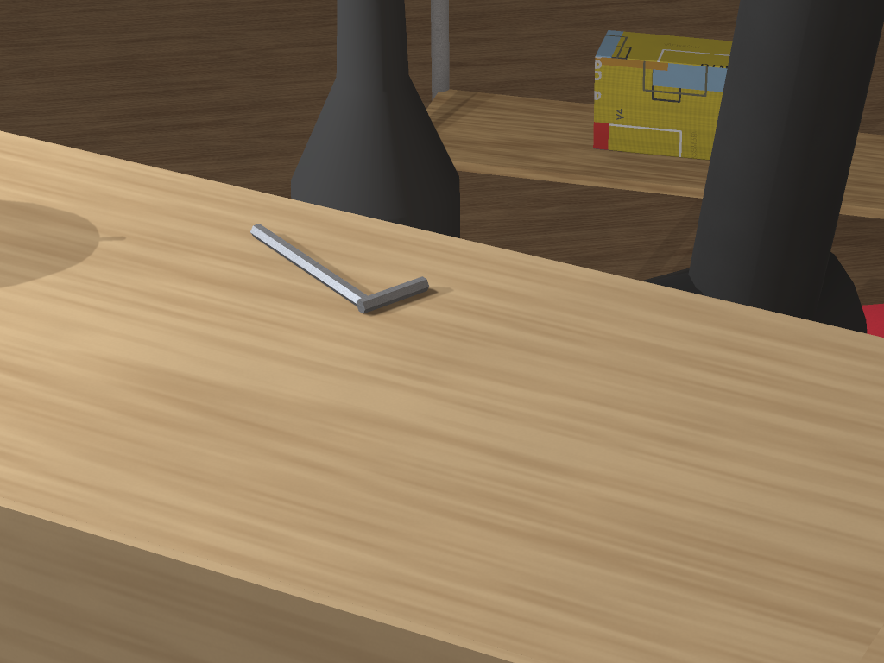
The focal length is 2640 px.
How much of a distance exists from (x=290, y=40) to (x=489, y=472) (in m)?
3.153

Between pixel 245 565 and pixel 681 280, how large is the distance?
503 millimetres

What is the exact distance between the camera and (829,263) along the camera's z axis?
1.225 metres

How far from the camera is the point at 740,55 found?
112.2cm

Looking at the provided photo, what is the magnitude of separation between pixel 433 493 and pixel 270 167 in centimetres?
276.9

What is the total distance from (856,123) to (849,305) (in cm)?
11.2

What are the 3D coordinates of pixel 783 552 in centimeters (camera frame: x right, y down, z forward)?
(9.6, 6.2, 74.5)

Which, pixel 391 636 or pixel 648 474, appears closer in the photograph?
pixel 391 636

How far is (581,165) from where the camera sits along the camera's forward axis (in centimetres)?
239.0

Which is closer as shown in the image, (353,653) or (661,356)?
(353,653)

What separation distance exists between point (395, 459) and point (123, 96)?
9.804 ft

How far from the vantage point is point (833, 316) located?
121.3cm

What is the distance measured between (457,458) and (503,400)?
0.119 ft

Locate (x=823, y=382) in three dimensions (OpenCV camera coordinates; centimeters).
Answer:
(11.9, 1.6, 82.7)

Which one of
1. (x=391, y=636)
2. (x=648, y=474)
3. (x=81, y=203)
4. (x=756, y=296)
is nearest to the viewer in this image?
(x=391, y=636)

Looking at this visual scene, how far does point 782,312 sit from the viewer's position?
1189 millimetres

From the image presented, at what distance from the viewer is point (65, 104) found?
3702 mm

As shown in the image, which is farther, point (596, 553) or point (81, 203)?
point (81, 203)

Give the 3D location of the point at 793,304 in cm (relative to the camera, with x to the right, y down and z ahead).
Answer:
(15.8, -1.2, 118.8)

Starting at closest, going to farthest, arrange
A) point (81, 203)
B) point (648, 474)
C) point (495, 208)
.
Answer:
point (648, 474)
point (81, 203)
point (495, 208)

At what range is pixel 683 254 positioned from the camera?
3.293 m

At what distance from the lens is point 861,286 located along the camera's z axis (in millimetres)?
3216

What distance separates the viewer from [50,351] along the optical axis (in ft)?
2.784
